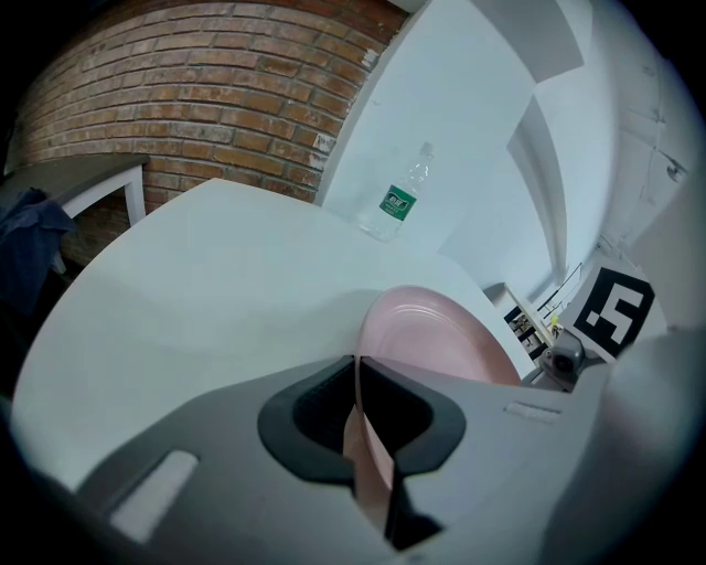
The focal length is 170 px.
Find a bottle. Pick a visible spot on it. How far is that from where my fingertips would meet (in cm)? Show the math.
Where the fingertips would meet: pixel (366, 354), depth ≈ 11.0 cm
Bottle: pixel (383, 224), depth ≈ 35.4 cm
Ahead = object depth - fingertip depth = 35.4 - 11.0 = 24.4 cm
Right of the fingertips ≈ 5.4 cm
Down from the fingertips ≈ -17.3 cm
Total distance = √(ahead² + right² + down²) = √(24.4² + 5.4² + (-17.3)²) = 30.4 cm
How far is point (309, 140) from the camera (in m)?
0.406
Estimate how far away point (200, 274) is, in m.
0.122
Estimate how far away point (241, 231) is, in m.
0.190
